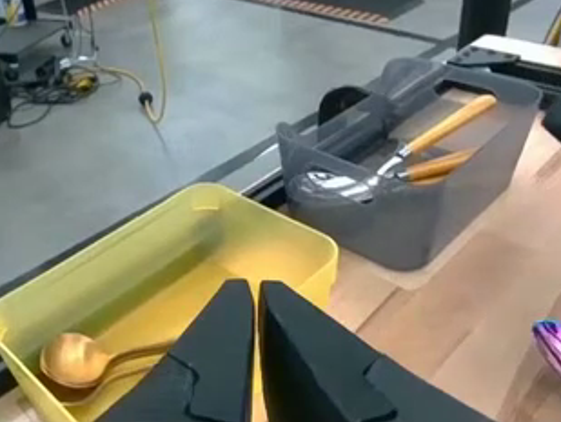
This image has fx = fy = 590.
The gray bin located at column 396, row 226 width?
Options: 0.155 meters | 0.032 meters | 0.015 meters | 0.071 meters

0.155 meters

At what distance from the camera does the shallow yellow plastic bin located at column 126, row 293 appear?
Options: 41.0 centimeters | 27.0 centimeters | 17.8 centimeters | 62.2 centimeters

41.0 centimeters

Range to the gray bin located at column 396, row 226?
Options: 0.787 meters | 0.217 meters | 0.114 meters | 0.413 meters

0.413 meters

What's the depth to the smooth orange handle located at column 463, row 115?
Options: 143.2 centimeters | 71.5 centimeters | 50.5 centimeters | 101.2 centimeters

50.5 centimeters

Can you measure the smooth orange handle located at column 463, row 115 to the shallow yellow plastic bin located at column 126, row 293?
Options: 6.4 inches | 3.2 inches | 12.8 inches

12.8 inches

